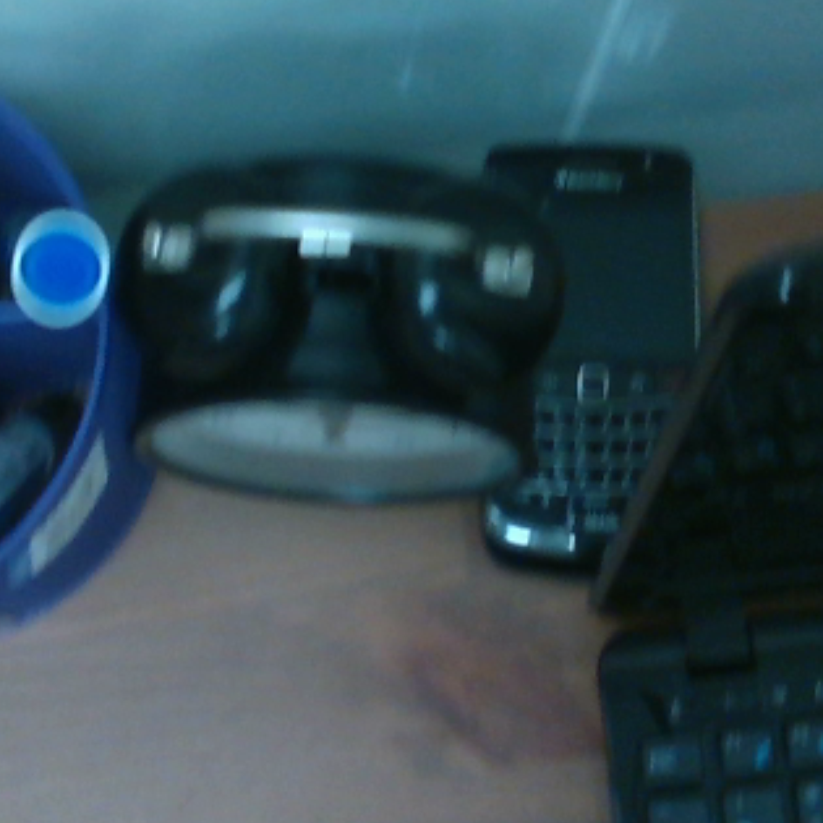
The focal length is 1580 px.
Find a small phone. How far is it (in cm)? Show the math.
Location: (617, 207)
Opposite edges: (591, 147), (591, 565)
Size in pixels = 565 − 147 = 418 px
True size ≈ 11.2 cm
Distance from the camera = focal length × true size ÷ size in pixels = 1580 × 11.2 ÷ 418 = 42.3 cm
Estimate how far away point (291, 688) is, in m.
0.407
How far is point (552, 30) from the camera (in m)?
0.400
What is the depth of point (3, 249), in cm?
42.5
